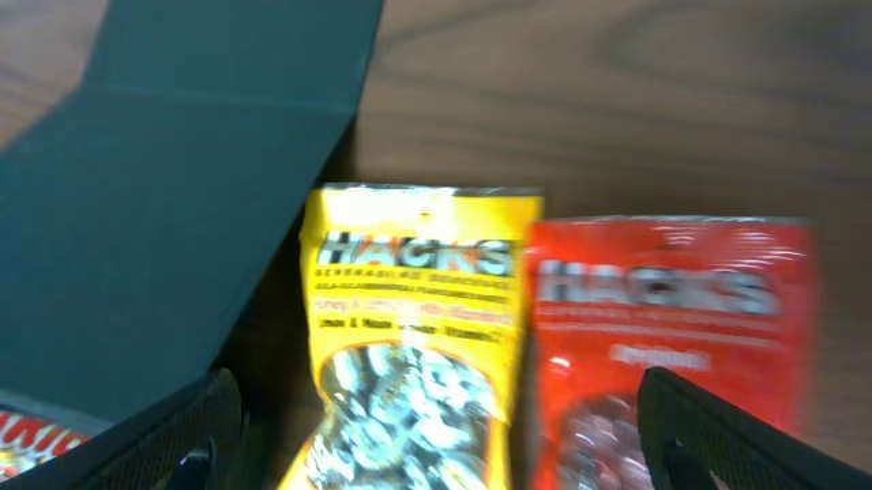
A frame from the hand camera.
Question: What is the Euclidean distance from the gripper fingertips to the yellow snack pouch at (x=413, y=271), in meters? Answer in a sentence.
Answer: The Euclidean distance from the gripper fingertips to the yellow snack pouch at (x=413, y=271) is 0.107m.

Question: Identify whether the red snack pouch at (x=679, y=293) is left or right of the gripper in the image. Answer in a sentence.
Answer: From the hand's current position, the red snack pouch at (x=679, y=293) is to the right.

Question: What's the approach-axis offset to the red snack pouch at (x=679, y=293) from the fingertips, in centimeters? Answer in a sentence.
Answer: Along the tool axis, the red snack pouch at (x=679, y=293) sits beyond the tool tip by 8.2cm.

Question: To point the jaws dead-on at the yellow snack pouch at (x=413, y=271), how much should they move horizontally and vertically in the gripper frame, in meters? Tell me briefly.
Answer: Move the gripper 0.009m left and 0.023m down.

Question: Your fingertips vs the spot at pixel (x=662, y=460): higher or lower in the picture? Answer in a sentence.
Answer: In the picture, the fingertips appear higher than the spot at pixel (x=662, y=460).

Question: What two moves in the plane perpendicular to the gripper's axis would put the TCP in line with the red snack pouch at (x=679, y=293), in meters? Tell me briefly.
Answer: Shift 0.100m right and 0.021m down.

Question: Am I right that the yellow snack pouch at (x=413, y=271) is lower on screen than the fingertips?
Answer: No.

